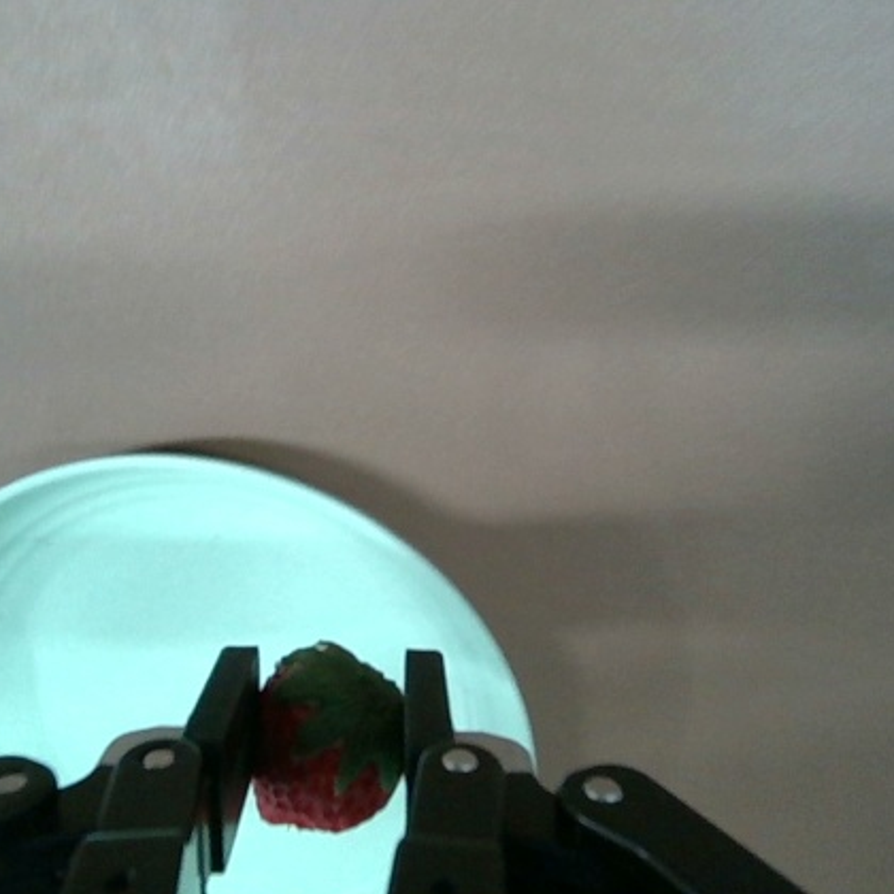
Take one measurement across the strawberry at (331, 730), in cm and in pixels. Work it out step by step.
True size ≈ 3.2 cm
Edges: (322, 828), (339, 646)
Apparent size = √((339 - 322)² + (828 - 646)²) = 183 px
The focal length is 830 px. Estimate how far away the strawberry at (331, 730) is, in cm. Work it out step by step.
Distance from the camera = focal length · true size / apparent size = 830 · 3.2 / 183 = 14.5 cm
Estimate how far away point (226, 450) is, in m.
0.24
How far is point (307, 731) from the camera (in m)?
0.15
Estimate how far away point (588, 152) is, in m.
0.20
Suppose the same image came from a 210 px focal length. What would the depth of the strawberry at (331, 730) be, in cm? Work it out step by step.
Distance from the camera = focal length · true size / apparent size = 210 · 3.2 / 183 = 3.7 cm
